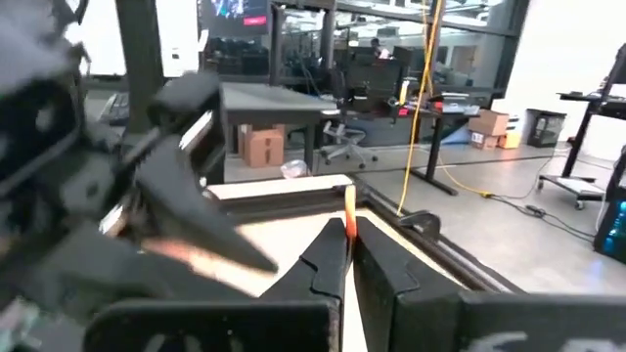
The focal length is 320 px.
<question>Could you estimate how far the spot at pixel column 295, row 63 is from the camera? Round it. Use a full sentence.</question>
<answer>The spot at pixel column 295, row 63 is at a depth of 12 ft.</answer>
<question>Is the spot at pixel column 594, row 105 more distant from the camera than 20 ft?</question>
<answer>No.</answer>
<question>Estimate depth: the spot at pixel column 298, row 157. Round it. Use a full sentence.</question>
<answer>The distance between the lens and the spot at pixel column 298, row 157 is 11 ft.</answer>
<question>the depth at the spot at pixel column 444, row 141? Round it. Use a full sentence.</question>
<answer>The spot at pixel column 444, row 141 has a depth from the camera of 16 ft.</answer>
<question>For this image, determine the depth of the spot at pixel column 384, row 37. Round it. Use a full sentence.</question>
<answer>The estimated depth of the spot at pixel column 384, row 37 from the camera is 13 ft.</answer>
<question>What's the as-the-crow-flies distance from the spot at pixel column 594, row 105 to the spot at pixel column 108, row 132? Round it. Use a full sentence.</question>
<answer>A straight line from the spot at pixel column 594, row 105 to the spot at pixel column 108, row 132 would be 13 ft long.</answer>
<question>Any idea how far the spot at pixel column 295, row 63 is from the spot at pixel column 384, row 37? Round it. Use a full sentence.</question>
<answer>The actual distance between the spot at pixel column 295, row 63 and the spot at pixel column 384, row 37 is close to 4 ft.</answer>
